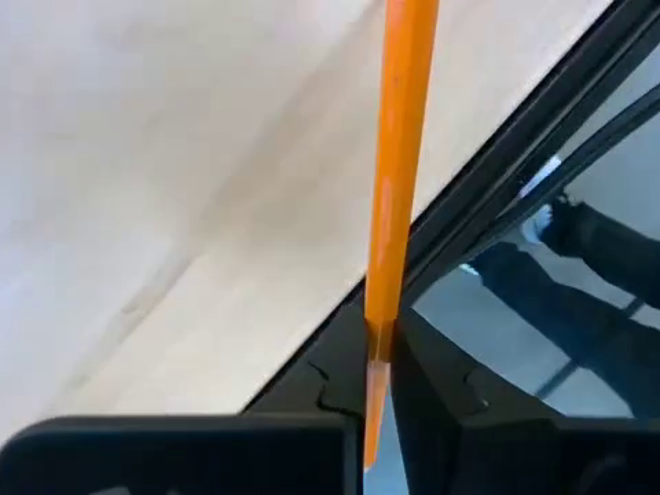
Q1. Estimate the camera's range to the thin orange wooden pencil at (398,179). Tell me briefly.
A1. It's roughly 7.9 cm from the lens.

Q2. In this picture, how far from the camera is the spot at pixel (497,96)? Tell me briefly.
A2. It's roughly 13.2 cm from the lens.

Q3. Which is nearest the camera out of the spot at pixel (211,314) and the spot at pixel (323,68)? Tell me briefly.
A3. The spot at pixel (323,68) is closer.

Q4. How much distance separates the camera from the spot at pixel (135,52)? Tell me briefly.
A4. 10.5 cm.

